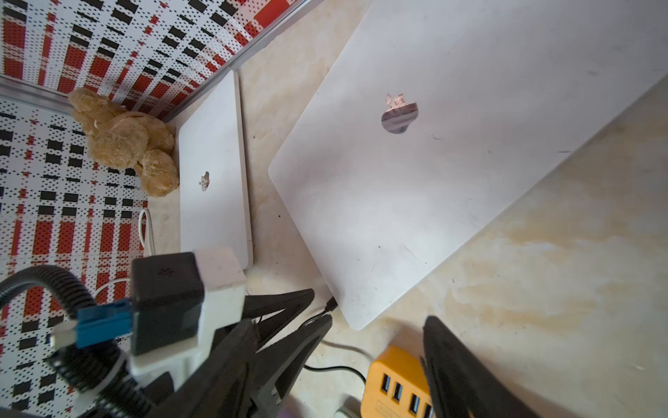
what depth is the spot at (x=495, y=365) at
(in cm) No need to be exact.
16 centimetres.

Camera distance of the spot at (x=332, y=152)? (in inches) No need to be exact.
10 inches.

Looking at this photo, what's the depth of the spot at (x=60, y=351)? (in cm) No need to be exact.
9 centimetres.

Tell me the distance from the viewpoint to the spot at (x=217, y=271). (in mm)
118 millimetres.

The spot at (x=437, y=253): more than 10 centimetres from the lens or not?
Yes.

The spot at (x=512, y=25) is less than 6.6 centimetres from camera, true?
No.

